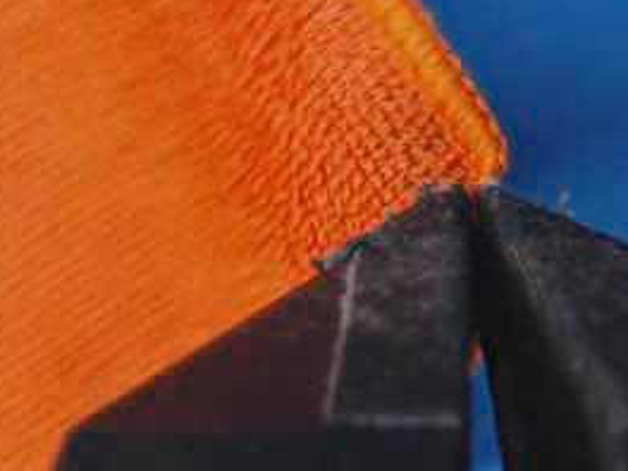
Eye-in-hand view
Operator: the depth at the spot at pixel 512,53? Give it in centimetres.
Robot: 21.1 centimetres.
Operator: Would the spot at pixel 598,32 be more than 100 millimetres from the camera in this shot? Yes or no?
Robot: Yes.
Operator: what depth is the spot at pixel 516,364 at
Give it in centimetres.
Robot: 12.7 centimetres.
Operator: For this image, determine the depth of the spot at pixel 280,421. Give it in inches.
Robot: 3.5 inches.
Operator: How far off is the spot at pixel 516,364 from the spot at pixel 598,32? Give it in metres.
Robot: 0.094 metres.
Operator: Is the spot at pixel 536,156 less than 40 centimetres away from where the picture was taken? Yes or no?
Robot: Yes.
